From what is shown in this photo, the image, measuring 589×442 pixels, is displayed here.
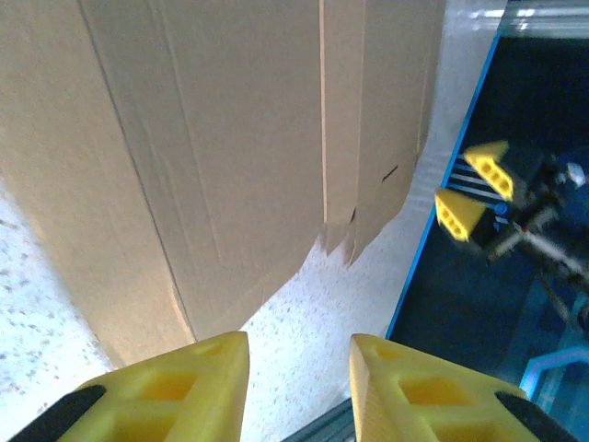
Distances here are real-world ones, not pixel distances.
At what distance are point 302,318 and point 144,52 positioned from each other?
0.254 meters

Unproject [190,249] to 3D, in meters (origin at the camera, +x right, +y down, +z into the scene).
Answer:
(-0.058, 0.016, 0.199)

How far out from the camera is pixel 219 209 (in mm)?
206

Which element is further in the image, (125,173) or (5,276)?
(125,173)

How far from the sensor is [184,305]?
0.682 ft

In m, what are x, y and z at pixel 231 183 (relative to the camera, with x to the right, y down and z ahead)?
(-0.036, -0.021, 0.208)

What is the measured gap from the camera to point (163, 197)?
6.91 inches

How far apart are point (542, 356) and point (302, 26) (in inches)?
23.02

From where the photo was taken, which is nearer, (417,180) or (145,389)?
(145,389)

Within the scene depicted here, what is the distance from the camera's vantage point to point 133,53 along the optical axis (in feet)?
0.472

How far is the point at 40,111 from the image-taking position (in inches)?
4.91

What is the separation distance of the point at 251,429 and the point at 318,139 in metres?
0.259

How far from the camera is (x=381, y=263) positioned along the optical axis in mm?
465

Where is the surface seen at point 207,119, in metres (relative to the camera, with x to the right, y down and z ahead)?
(-0.044, -0.051, 0.182)

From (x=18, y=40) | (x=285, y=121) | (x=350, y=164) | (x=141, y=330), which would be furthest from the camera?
(x=350, y=164)

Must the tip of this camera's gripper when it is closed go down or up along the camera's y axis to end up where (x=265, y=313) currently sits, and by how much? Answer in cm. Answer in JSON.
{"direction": "down", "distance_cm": 3.8}

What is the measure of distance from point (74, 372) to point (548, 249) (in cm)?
38.9

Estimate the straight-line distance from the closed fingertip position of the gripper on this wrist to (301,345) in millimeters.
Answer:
270

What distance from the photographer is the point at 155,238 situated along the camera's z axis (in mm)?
179

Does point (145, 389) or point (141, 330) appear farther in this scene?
point (141, 330)

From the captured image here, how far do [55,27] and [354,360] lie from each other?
0.469 feet

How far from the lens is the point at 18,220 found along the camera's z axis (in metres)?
0.129

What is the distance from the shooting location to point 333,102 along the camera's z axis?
0.247 meters

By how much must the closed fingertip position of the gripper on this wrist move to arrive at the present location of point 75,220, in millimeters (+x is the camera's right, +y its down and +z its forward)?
(-91, -34, 52)

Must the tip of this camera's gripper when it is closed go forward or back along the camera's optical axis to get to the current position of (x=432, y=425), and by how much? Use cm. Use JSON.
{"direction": "back", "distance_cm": 3.7}

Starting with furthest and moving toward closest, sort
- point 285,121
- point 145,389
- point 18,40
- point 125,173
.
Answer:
point 285,121 → point 125,173 → point 18,40 → point 145,389

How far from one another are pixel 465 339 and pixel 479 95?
0.432 metres
